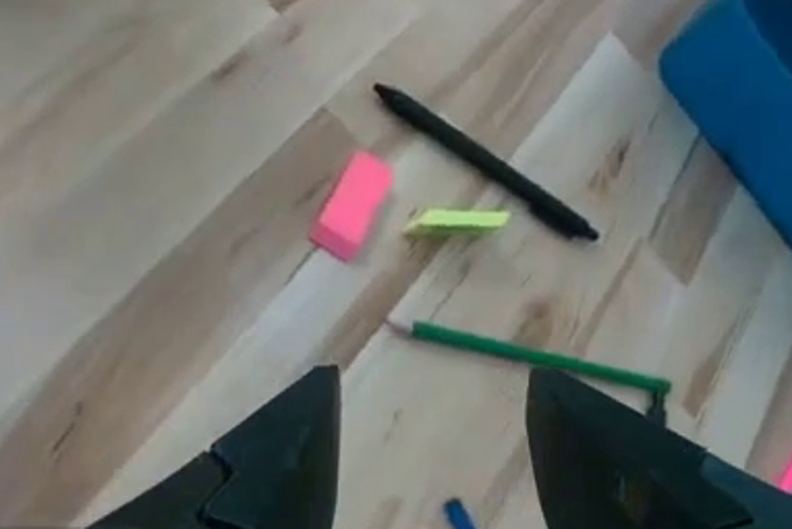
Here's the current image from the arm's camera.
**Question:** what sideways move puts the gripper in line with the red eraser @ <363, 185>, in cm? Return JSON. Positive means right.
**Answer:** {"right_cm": -2.0}

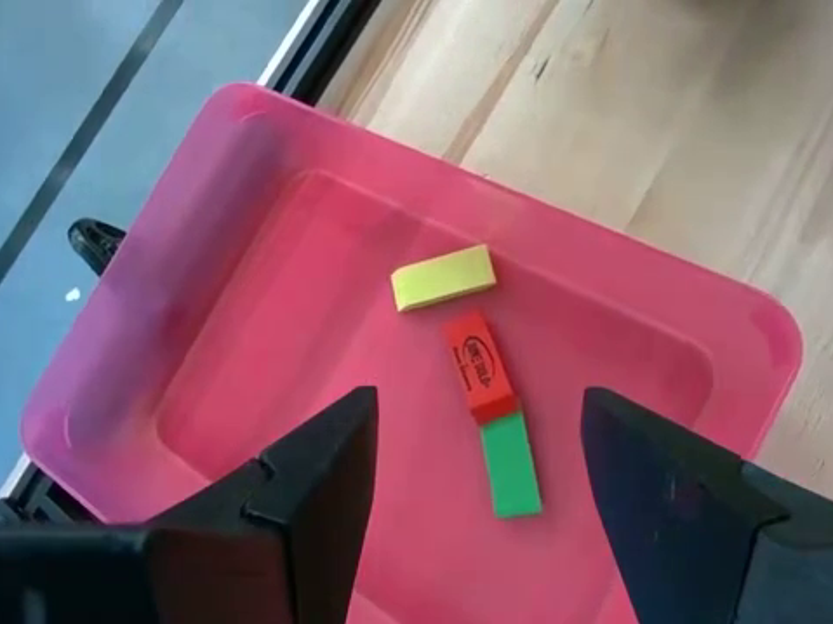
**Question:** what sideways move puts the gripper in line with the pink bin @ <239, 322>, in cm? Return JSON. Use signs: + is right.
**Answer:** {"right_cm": -11.7}

